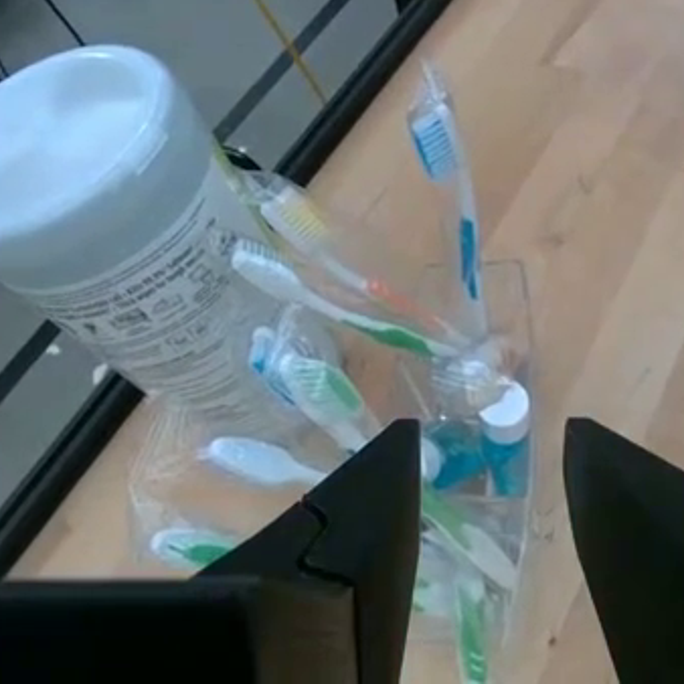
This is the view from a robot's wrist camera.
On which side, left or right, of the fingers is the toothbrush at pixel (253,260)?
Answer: left
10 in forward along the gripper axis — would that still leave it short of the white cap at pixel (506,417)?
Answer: No
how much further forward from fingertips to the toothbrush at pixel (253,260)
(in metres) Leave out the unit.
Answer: 0.168
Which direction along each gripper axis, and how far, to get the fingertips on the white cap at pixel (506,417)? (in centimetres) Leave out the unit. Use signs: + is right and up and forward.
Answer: 2.2, -7.5, 15.0
